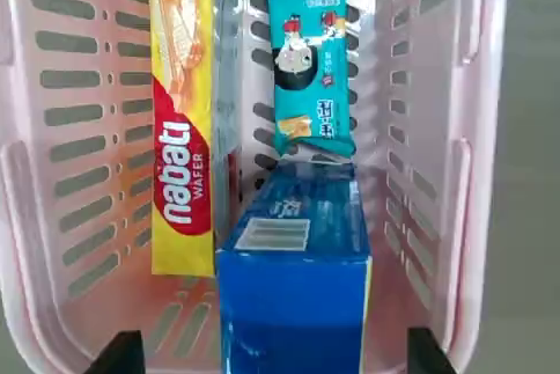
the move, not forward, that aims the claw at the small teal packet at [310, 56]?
Right 1.2 centimeters, up 11.2 centimeters
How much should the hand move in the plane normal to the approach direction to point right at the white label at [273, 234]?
Left 0.4 centimeters, up 2.9 centimeters
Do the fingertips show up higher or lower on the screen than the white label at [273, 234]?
Lower
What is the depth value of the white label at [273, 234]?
17.3 centimeters
